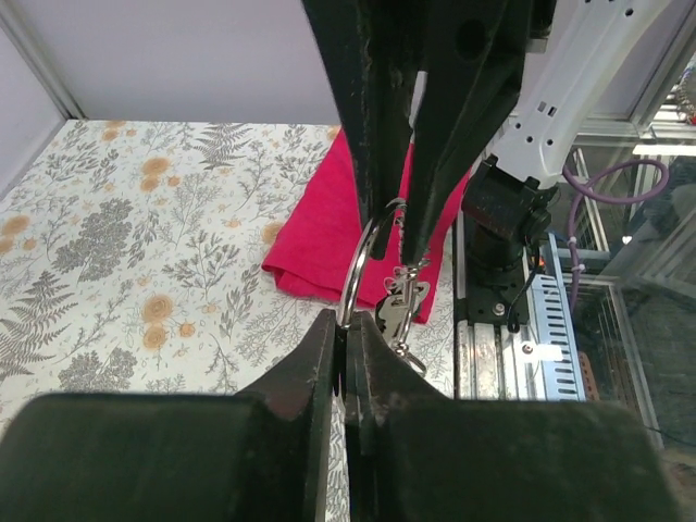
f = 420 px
Tell me the distance from the camera to the surface at (166, 237).
60.0 centimeters
What distance is the surface at (650, 152) from the camera at?
66.8 centimeters
How far is the surface at (610, 143) from me, looking through this camera?
67.9 centimeters
Checking: how far is the surface at (290, 317) from my camera right now?
51.4 centimeters
Range to the surface at (549, 74)?
37.6 centimeters
How far away does the surface at (286, 394) sit from the point where this was shot?
7.6 centimeters
